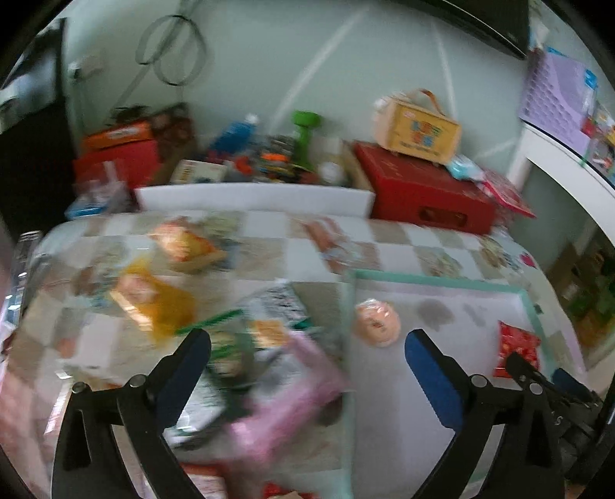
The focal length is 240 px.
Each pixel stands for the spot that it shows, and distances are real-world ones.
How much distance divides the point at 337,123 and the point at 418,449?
0.679m

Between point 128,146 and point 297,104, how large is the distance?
0.431 metres

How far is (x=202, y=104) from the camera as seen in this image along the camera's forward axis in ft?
1.688

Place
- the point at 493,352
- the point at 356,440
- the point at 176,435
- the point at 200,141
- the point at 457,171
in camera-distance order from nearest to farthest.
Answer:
the point at 176,435 < the point at 356,440 < the point at 493,352 < the point at 457,171 < the point at 200,141

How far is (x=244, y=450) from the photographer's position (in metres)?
0.122

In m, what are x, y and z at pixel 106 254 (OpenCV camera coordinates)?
(-0.297, 0.001, 0.259)

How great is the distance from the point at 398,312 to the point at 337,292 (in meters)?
0.074

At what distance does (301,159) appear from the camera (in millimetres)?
585

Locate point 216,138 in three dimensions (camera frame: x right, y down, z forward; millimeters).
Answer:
(-232, -288, 532)

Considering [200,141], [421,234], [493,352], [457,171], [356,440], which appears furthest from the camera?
[200,141]

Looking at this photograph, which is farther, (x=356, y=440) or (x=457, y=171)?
(x=457, y=171)

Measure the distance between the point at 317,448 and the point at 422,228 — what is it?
36.0 cm

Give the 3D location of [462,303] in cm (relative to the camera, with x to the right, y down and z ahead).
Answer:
(20.7, 6.8, 26.1)

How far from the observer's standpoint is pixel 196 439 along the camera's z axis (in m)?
0.118

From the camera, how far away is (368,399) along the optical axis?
0.174 meters

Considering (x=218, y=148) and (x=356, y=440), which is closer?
(x=356, y=440)

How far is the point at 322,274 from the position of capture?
28.2 cm

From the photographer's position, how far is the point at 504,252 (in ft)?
1.168

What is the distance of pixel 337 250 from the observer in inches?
12.23

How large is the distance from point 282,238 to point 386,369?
205mm

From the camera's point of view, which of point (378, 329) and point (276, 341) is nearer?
point (276, 341)

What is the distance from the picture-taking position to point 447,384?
63 mm

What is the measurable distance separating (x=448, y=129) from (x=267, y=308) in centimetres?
59.9
